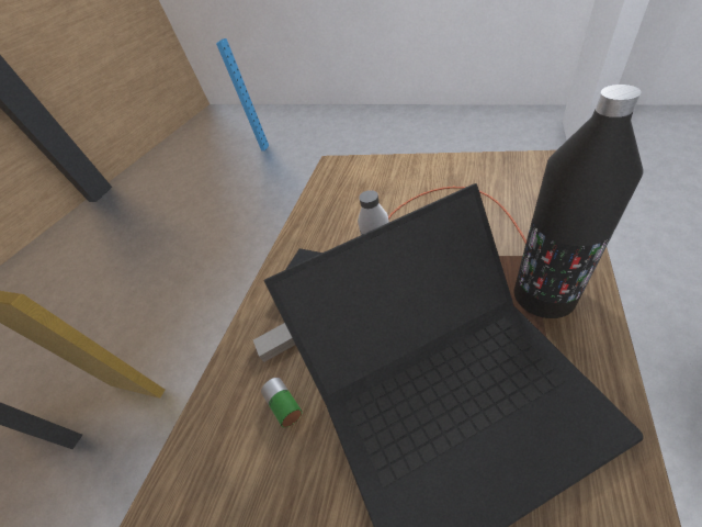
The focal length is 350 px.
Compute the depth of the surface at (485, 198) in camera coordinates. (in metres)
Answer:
Approx. 0.713 metres
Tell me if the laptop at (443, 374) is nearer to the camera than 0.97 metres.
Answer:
Yes
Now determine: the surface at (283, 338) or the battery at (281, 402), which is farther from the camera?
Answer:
The surface at (283, 338)
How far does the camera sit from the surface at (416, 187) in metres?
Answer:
Approx. 0.780 metres
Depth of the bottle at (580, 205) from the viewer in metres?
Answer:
Approx. 0.363 metres
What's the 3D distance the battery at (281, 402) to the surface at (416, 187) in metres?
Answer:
Approx. 0.533 metres
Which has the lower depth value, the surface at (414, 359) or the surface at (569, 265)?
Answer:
The surface at (569, 265)
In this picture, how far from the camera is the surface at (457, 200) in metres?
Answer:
Approx. 0.476 metres
